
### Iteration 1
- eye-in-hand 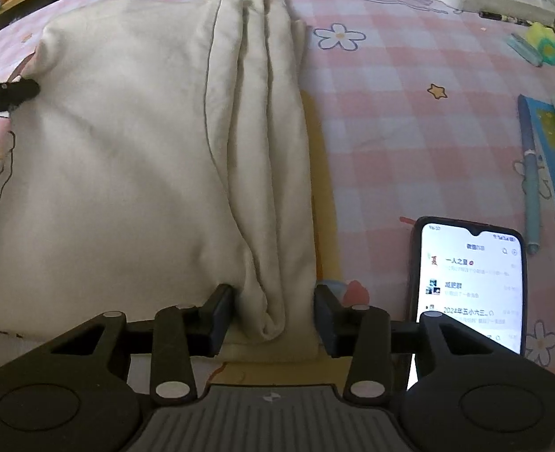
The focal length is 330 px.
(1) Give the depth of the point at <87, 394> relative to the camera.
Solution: approximately 5.1 cm
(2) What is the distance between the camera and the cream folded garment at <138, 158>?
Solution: approximately 16.9 cm

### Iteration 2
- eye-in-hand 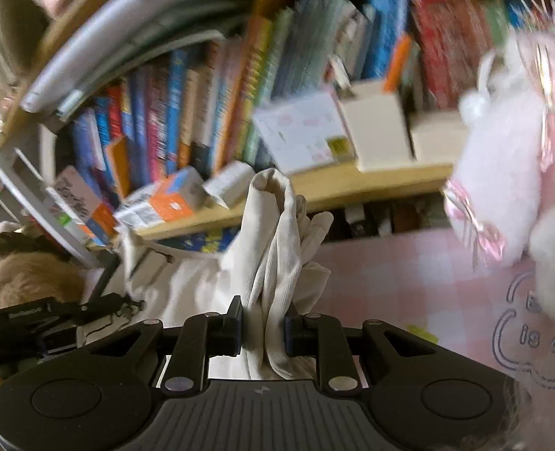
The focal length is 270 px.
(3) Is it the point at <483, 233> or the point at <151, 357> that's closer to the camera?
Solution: the point at <151, 357>
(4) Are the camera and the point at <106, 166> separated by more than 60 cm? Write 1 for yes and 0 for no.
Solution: 0
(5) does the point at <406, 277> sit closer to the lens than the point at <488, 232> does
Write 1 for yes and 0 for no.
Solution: 0
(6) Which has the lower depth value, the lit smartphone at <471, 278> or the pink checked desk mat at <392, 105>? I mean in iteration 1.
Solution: the lit smartphone
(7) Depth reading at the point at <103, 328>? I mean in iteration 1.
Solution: approximately 7.8 cm
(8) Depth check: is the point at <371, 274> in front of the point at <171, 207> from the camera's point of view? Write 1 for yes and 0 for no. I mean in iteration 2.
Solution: 1
